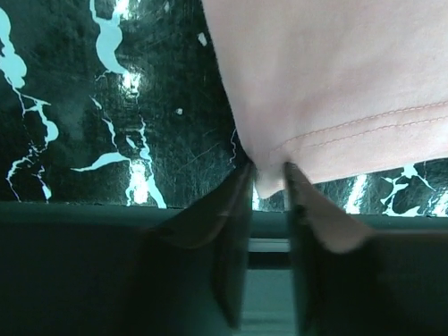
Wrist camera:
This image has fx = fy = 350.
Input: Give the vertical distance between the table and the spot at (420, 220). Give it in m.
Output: 0.000 meters
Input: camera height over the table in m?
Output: 0.118 meters
